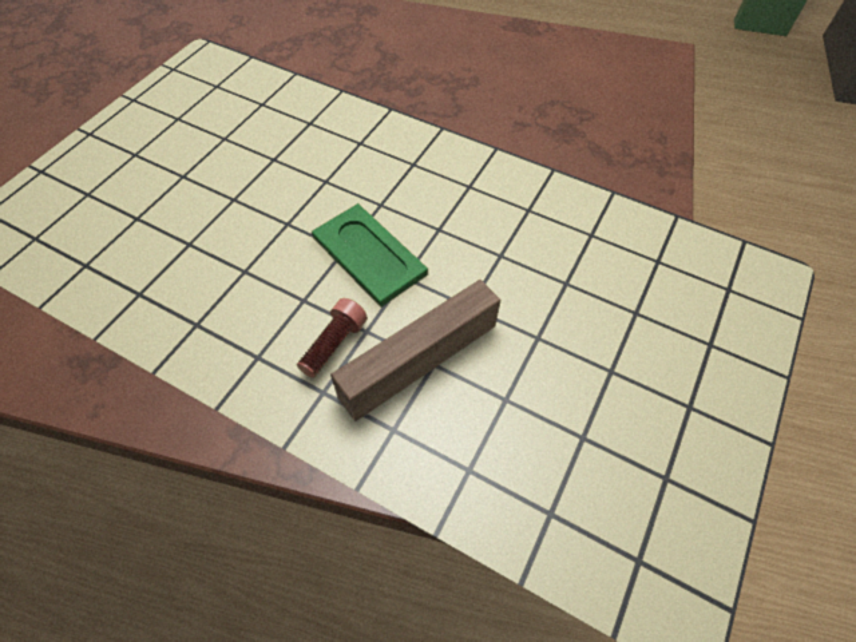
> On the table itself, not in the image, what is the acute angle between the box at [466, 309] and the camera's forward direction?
52°.
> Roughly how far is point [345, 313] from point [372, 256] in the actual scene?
7 cm.
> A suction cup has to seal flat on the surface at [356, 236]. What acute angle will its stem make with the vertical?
0°.
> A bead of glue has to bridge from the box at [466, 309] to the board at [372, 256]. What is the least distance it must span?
4 cm.
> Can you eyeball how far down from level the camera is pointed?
58°.
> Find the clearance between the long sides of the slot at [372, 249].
2 cm.
